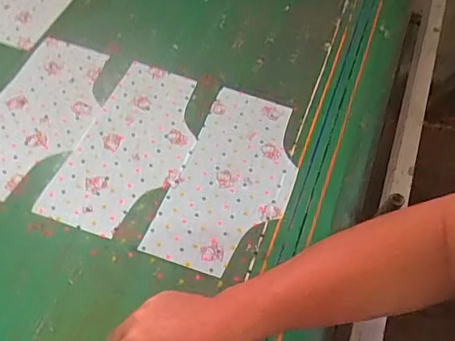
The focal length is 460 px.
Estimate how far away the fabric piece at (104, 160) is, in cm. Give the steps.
Edge pixels: (184, 77), (79, 228)
Actual span ≈ 28.0 cm
Apparent span = sqrt((184 - 79)^2 + (228 - 77)^2) = 184 px
Distance = focal length * actual span / apparent span = 460 * 28.0 / 184 = 70.0 cm
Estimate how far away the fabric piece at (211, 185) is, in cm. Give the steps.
Edge pixels: (275, 103), (190, 268)
Actual span ≈ 27.3 cm
Apparent span = sqrt((275 - 190)^2 + (268 - 103)^2) = 186 px
Distance = focal length * actual span / apparent span = 460 * 27.3 / 186 = 67.5 cm
